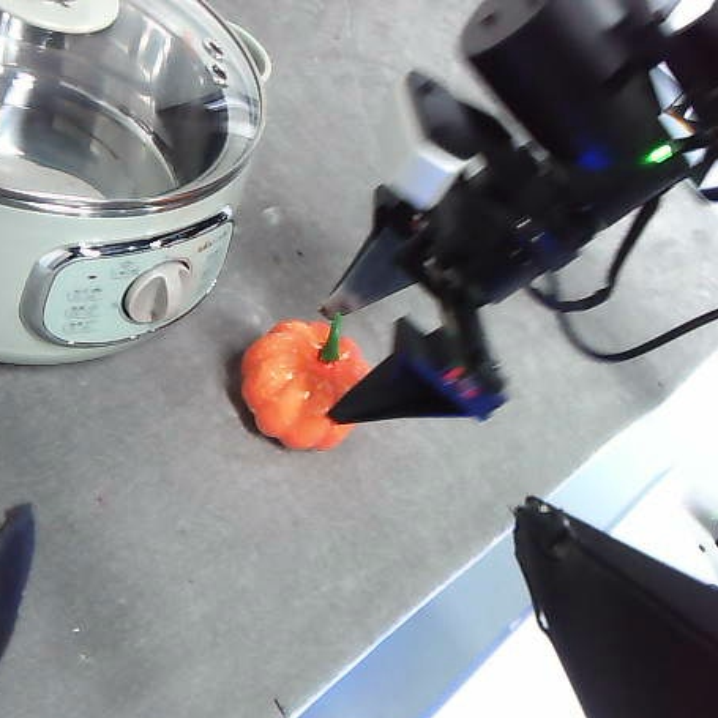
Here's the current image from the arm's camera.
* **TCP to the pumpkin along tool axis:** 11 inches
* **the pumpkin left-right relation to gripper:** right
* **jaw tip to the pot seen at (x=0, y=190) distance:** 9 inches
